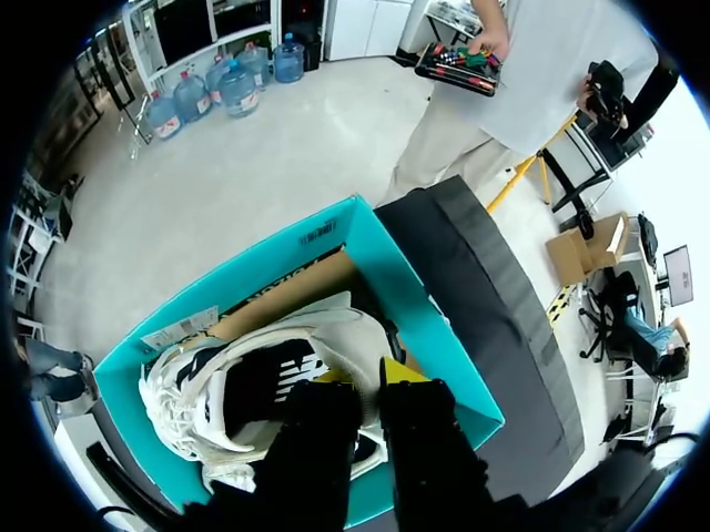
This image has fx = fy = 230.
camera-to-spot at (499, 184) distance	1.50 meters
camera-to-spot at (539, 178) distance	1.68 meters
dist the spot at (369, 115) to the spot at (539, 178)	1.67 meters
